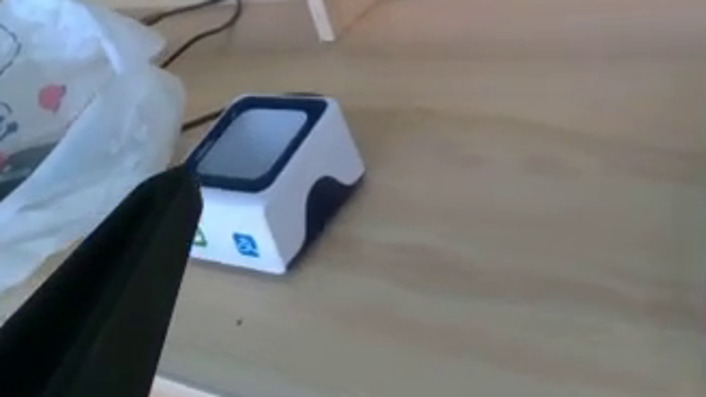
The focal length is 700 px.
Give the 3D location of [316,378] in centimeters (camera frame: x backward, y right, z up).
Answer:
(-36.7, -1.8, -9.4)

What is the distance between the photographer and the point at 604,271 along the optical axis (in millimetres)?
361

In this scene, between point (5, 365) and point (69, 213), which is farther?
point (69, 213)

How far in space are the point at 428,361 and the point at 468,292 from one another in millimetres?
48

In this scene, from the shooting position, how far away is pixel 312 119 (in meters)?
0.451

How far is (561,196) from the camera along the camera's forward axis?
41.7cm

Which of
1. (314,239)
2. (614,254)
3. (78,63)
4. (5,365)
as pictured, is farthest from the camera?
(78,63)

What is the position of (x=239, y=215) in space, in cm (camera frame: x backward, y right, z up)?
(-42.2, -6.6, -1.1)

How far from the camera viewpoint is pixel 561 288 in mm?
361

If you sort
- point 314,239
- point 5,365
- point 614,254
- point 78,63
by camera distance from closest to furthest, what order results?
point 5,365 < point 614,254 < point 314,239 < point 78,63

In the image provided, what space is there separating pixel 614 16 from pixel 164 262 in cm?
54.3

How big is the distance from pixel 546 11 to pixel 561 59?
0.086 metres

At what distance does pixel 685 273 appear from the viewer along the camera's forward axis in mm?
342

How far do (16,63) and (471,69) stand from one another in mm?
416

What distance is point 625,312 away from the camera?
33.5cm

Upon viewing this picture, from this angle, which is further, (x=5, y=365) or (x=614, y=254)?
(x=614, y=254)

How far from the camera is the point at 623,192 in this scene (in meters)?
0.403

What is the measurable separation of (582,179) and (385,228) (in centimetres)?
12.7

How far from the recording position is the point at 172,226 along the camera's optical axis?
0.109m

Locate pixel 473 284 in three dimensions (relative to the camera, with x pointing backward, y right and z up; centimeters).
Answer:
(-38.4, 6.7, -4.8)

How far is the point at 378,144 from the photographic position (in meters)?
0.525

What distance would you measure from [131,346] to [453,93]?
48.0 cm
